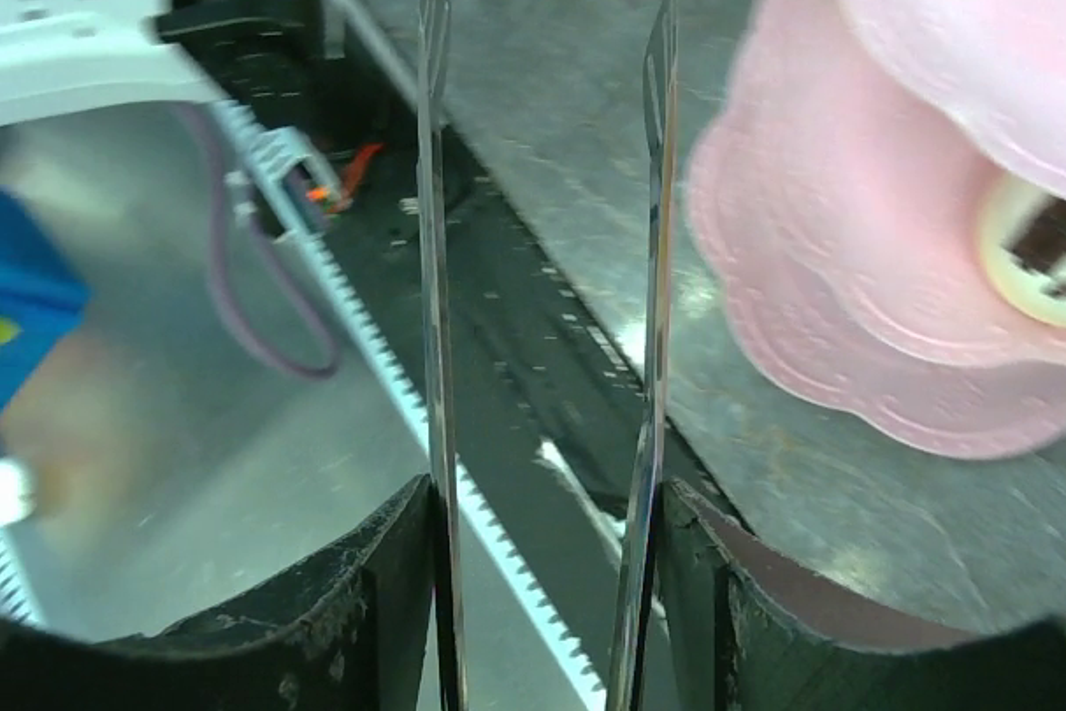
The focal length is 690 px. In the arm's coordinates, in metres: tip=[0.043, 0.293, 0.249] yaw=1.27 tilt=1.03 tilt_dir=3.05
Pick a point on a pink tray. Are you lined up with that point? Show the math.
Pink tray: pixel (1021, 62)
Spot straight below the gripper: (691, 489)
Error right in the image: about 0.104 m
Error up in the image: about 0.095 m
Image right, in the arm's axes = (cos(yaw), sin(yaw)) = (cos(1.27), sin(1.27)) = (0.296, 0.955)
Image up, in the arm's axes = (-sin(yaw), cos(yaw)) = (-0.955, 0.296)
Move = error right * image right + error up * image up = 0.104 * (0.296, 0.955) + 0.095 * (-0.955, 0.296) = (-0.060, 0.127) m
Goal = tip + move = (0.043, 0.293) + (-0.060, 0.127) = (-0.017, 0.420) m
Length of the move = sqrt((-0.060)^2 + 0.127^2) = 0.140 m
Lined up (within 0.02 m)? 0.140 >= 0.02, so no
